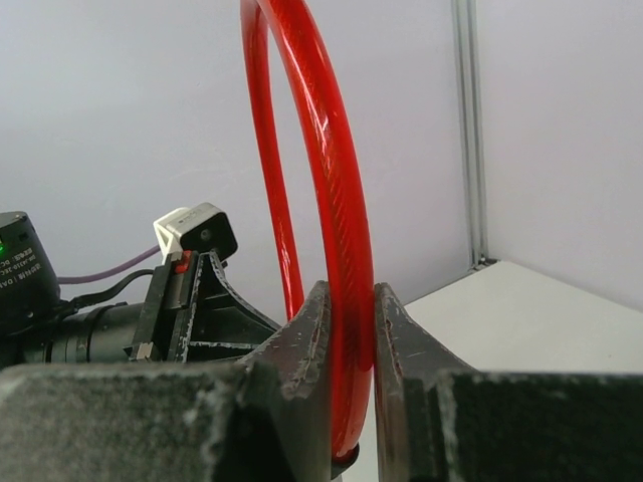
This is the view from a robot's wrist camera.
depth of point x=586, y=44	61 centimeters.
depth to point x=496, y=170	84 centimeters.
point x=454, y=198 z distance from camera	90 centimeters.
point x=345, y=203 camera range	11 centimeters.
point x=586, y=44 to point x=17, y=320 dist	75 centimeters.
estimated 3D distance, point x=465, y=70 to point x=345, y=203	82 centimeters.
